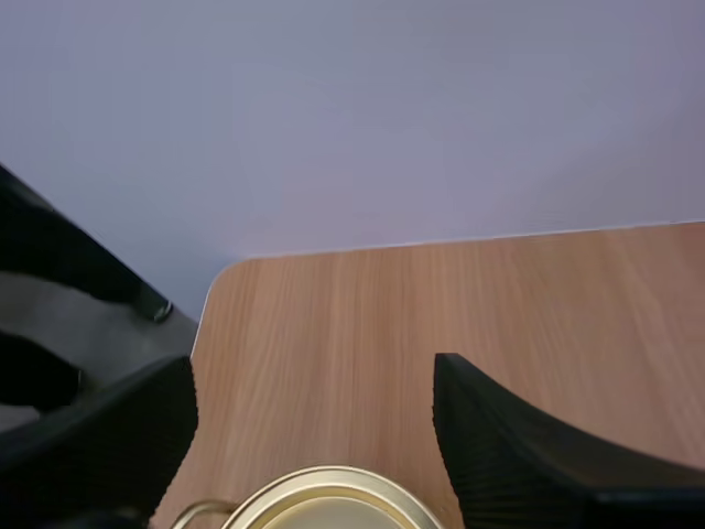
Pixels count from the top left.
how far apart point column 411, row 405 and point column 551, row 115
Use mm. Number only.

258

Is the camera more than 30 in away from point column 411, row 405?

no

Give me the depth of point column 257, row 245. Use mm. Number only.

476

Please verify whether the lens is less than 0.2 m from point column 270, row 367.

no

